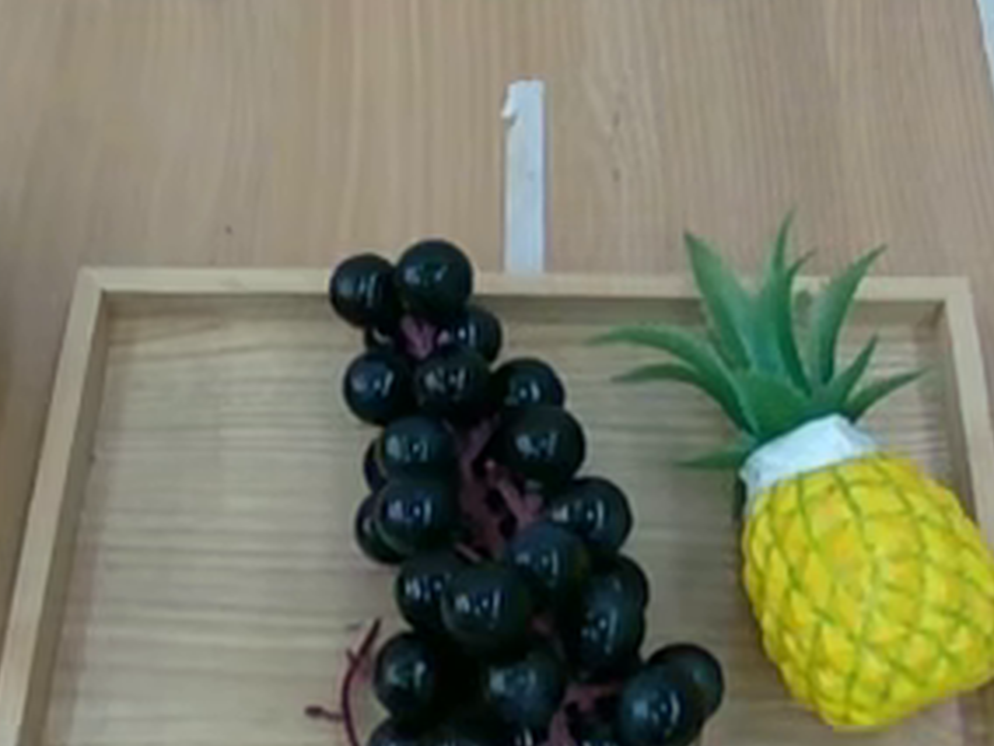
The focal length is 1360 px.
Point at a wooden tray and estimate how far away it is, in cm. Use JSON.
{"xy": [197, 593], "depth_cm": 37.0}
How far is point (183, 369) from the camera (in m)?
0.40
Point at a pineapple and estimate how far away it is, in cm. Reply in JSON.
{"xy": [883, 604], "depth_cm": 31.0}
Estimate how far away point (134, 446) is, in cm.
39.0
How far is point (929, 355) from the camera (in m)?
0.40
